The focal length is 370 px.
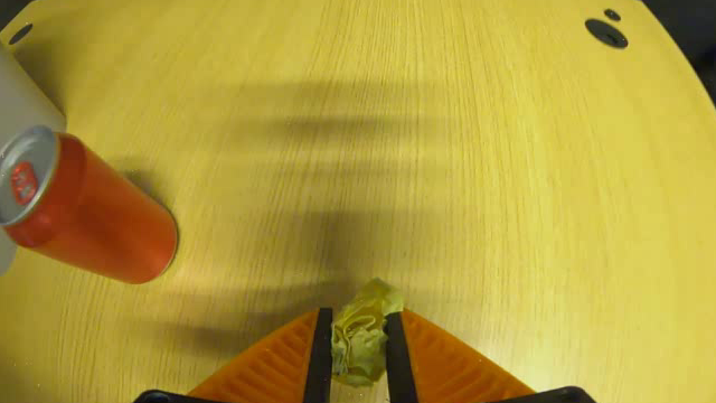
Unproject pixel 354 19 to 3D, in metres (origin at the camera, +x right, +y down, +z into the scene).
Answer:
(-0.002, -0.191, 0.294)

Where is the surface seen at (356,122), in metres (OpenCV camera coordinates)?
(-0.001, -0.063, 0.249)

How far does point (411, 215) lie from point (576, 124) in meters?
0.162

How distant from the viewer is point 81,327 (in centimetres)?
18.8

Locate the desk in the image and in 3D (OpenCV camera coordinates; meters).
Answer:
(405, 127), at (0.034, -0.059, 0.245)

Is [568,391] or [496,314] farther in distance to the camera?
[496,314]

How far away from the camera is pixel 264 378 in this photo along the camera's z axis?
93mm

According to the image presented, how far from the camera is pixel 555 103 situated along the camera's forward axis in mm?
249

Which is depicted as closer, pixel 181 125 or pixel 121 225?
pixel 121 225

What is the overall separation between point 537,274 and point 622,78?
0.811 feet

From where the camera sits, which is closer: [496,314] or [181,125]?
[496,314]

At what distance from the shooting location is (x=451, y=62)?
0.268m

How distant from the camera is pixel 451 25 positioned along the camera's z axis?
0.942 feet

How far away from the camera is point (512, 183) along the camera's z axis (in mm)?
224

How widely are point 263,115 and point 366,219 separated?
0.119 metres

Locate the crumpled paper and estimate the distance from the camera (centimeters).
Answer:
(363,328), 13.4 centimeters

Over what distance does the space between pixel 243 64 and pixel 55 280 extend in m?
0.263

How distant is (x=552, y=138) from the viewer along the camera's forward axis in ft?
0.776

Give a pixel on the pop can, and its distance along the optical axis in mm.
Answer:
[86,211], 132 mm

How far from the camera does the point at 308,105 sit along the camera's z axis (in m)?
0.257
